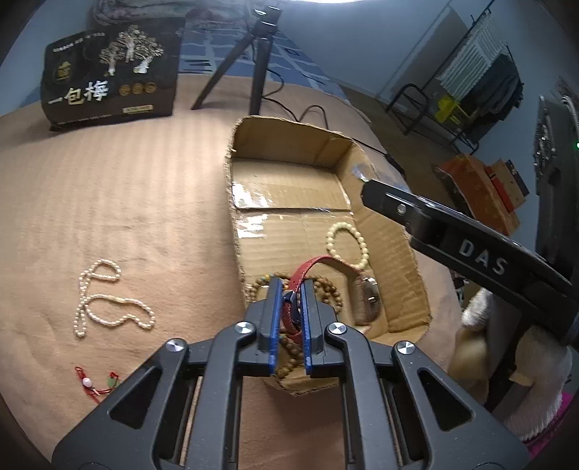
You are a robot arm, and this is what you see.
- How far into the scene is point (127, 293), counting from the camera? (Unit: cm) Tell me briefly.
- 15.0 centimetres, roughly.
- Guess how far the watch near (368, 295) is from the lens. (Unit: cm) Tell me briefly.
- Close to 22.0 centimetres.
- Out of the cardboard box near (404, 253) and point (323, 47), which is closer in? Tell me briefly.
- The cardboard box near (404, 253) is closer.
